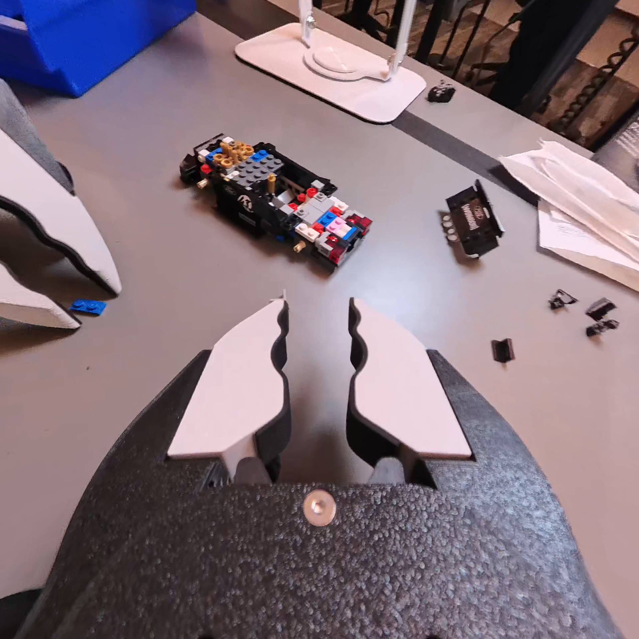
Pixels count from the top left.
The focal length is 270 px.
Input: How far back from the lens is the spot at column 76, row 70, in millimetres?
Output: Roughly 245 millimetres.
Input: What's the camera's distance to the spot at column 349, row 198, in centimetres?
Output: Approximately 24.9 centimetres.
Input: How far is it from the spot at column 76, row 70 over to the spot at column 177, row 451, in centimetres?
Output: Straight line: 36.8 centimetres.
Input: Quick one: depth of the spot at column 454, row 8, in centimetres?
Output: The depth is 156.6 centimetres.
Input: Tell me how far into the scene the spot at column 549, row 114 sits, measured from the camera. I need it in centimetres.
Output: Close to 207.3 centimetres.
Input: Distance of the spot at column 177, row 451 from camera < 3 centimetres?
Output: no
